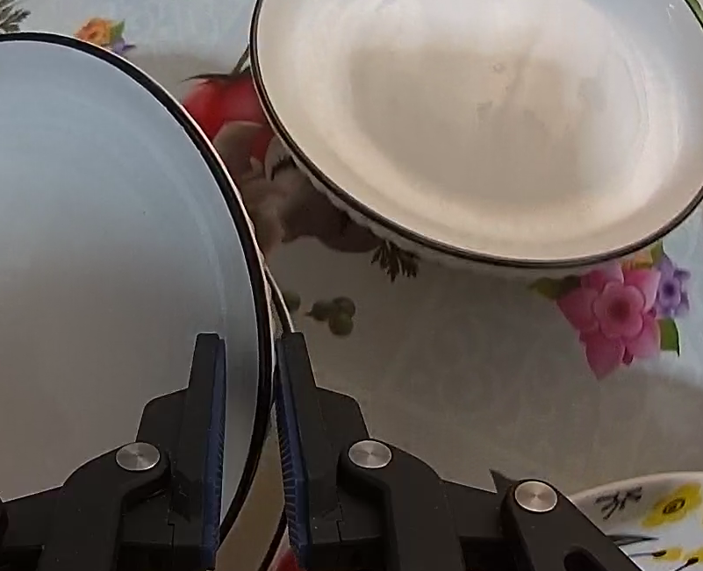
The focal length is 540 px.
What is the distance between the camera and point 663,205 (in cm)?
15.1

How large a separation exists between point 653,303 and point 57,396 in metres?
0.19

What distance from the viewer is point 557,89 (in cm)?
19.3

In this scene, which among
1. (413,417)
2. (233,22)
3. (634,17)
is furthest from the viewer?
(233,22)

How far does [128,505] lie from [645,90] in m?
0.21

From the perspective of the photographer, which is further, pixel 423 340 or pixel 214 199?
pixel 423 340

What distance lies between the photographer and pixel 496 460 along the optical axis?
0.15 meters

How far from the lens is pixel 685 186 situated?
0.15 m

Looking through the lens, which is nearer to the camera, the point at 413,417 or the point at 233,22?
the point at 413,417

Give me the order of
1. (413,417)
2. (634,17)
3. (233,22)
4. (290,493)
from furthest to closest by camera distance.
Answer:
(233,22), (634,17), (413,417), (290,493)

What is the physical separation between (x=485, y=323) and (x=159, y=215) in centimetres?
10.3

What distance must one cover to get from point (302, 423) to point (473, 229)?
0.10 meters

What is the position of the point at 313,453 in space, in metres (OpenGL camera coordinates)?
(-0.005, -0.027, -0.085)

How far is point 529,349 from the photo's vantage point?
16.4cm

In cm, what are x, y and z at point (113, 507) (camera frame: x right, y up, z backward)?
(-3.1, -3.2, -6.6)

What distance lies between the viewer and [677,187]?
154 mm

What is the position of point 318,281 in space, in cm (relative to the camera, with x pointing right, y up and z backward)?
(-1.1, 0.1, -17.4)

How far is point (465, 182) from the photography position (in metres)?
0.18

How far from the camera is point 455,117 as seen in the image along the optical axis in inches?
7.49

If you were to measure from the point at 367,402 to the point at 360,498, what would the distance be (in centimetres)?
8.3

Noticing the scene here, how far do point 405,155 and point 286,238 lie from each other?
2.01 inches

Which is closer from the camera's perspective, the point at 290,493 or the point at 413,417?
the point at 290,493

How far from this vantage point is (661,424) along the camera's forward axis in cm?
15.3
